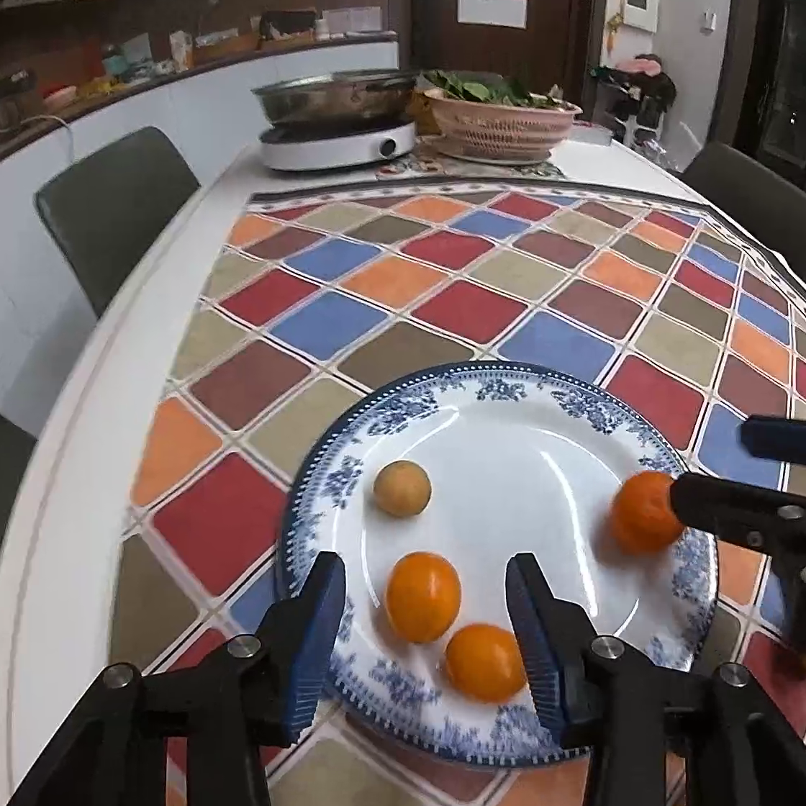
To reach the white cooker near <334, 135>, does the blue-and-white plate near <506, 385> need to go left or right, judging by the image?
left
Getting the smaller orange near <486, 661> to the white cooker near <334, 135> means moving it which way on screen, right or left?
left
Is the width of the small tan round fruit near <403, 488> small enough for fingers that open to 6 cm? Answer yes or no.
Yes
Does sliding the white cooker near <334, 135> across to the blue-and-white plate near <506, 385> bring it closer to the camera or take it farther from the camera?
closer
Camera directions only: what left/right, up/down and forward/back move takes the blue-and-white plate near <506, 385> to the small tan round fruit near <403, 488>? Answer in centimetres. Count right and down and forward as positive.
(-6, 6, -6)
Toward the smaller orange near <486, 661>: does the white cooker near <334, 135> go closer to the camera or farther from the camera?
closer
